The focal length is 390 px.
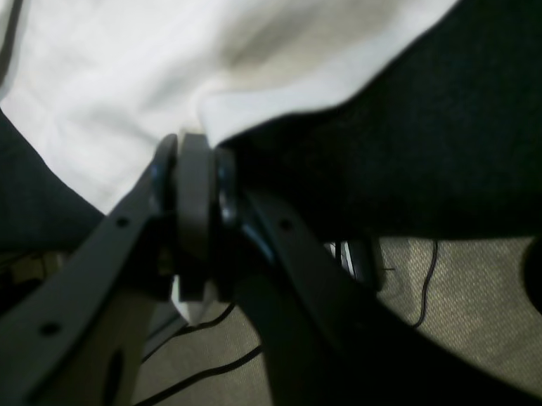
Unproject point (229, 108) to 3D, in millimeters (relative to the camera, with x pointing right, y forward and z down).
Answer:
(-11, 98, -24)

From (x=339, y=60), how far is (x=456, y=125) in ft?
0.095

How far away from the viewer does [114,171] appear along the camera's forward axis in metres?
0.130

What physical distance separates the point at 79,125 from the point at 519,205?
0.419ft

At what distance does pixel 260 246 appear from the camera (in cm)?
8.3

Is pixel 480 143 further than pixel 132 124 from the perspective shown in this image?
No

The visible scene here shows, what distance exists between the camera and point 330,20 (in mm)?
91

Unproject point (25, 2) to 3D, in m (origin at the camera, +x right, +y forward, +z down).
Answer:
(-0.088, 0.125, -0.073)

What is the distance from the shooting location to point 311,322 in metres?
0.064

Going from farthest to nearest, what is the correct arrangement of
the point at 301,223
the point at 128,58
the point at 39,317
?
the point at 128,58
the point at 301,223
the point at 39,317

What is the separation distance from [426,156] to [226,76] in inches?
2.09

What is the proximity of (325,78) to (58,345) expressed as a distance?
8.1cm

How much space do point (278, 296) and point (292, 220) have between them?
1.7 cm

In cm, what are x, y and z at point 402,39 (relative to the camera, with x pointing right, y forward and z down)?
(2.8, 8.9, -3.6)

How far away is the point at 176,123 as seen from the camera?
11.3 cm

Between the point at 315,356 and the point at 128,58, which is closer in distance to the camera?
the point at 315,356

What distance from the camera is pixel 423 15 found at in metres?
0.086

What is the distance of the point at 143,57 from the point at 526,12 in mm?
91

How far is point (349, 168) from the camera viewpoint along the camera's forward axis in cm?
10.2

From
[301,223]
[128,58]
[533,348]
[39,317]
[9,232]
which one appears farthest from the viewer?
[533,348]

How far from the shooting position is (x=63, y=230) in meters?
0.159

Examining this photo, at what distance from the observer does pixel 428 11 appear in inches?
3.37

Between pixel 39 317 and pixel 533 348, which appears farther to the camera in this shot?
pixel 533 348
